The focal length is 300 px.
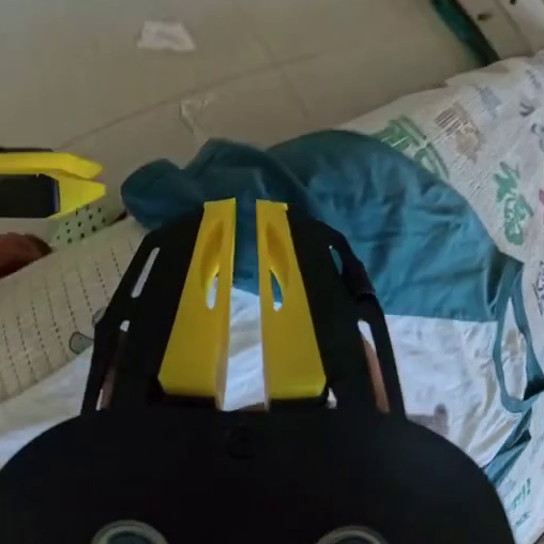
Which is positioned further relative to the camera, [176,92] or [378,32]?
[378,32]

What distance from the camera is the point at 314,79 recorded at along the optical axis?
2.194 feet

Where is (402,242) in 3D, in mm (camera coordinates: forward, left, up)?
(220, -100, 20)

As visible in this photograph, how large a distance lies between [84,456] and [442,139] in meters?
0.34

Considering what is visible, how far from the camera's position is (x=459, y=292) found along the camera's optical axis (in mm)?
245

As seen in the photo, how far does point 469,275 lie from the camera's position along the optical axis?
0.25 metres

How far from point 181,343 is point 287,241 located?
1.78 inches

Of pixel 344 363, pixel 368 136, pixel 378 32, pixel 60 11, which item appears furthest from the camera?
pixel 378 32

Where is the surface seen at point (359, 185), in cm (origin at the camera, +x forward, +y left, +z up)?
(21.2, -6.6, 6.2)

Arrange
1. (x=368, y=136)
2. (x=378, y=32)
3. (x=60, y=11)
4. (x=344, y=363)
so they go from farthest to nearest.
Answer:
(x=378, y=32)
(x=60, y=11)
(x=368, y=136)
(x=344, y=363)

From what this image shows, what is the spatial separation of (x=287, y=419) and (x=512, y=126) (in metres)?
0.48

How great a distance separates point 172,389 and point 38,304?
145mm

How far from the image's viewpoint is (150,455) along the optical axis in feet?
0.16

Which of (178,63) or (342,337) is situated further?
(178,63)

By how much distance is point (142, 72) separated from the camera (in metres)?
0.53

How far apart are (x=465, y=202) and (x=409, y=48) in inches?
36.31

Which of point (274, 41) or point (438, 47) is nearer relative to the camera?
point (274, 41)

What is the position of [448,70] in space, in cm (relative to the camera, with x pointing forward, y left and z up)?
(85.2, -68.7, 71.0)

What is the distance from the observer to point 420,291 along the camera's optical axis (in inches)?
8.98

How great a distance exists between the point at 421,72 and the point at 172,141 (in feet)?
2.81

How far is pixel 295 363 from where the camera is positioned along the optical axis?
0.224 feet

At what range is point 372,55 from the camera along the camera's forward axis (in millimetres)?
733

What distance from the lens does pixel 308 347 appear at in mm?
71
